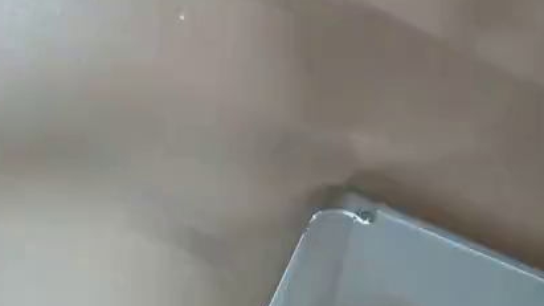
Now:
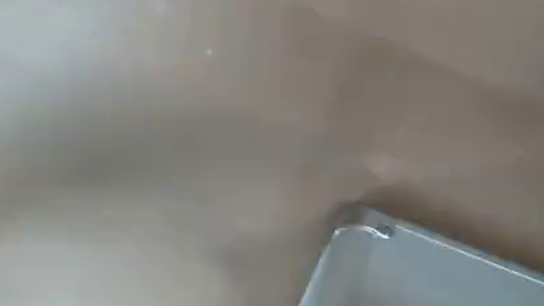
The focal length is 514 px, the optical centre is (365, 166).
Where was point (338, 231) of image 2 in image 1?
[315, 215]
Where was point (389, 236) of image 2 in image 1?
[370, 222]
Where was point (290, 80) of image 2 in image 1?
[267, 53]
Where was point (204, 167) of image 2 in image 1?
[176, 147]
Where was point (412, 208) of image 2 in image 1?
[396, 194]
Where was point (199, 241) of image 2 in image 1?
[170, 227]
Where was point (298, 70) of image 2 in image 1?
[276, 43]
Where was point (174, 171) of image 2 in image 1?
[143, 151]
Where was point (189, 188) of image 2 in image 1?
[160, 170]
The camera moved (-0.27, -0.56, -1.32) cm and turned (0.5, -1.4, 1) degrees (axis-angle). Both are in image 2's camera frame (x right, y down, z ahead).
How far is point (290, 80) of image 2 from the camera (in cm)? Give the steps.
Match in image 1: (267, 53)
Lens distortion: small
Without the rotation = (267, 53) rotated by (-0.5, 1.4, -1) degrees = (278, 60)
Disparity in y = 60 − 80 = -20 px
Pixels from centre = 60 − 166 = -106 px
Depth = (focal length × move down − pixels from centre × move ahead) / disparity = (514 × (-0.56) − (-106) × (-1.32)) / (-20) = (-287.84 − 139.92) / (-20) = -427.76 / (-20) = 21.4 cm
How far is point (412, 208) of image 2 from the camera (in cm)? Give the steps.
Match in image 1: (396, 194)
Lens distortion: small
Without the rotation = (396, 194) rotated by (-0.5, 1.4, -1) degrees = (409, 198)
Disparity in y = 198 − 208 = -10 px
Pixels from centre = 198 − 166 = 32 px
Depth = (focal length × move down − pixels from centre × move ahead) / disparity = (514 × (-0.56) − 32 × (-1.32)) / (-10) = (-287.84 − (-42.24)) / (-10) = -245.6 / (-10) = 24.6 cm
